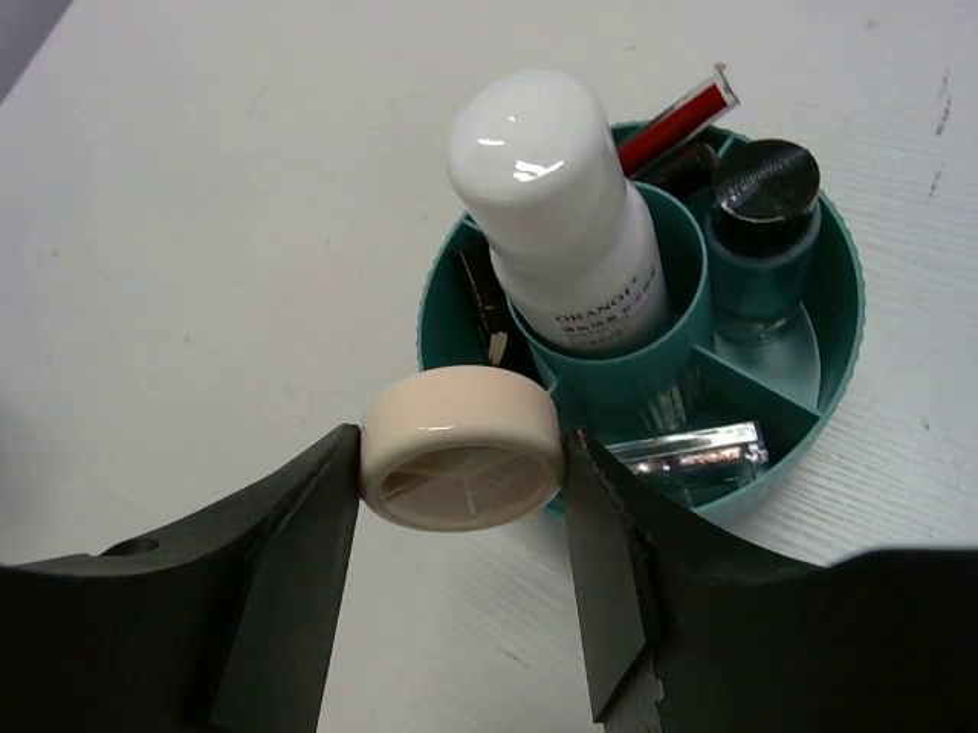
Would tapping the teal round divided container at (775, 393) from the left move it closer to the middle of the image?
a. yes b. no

b

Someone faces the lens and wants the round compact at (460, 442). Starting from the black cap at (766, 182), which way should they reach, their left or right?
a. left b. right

b

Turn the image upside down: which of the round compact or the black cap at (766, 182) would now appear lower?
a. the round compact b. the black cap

b

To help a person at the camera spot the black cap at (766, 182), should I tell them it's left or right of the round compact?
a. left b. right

b

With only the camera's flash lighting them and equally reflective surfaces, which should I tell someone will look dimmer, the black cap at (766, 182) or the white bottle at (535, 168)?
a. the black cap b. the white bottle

a

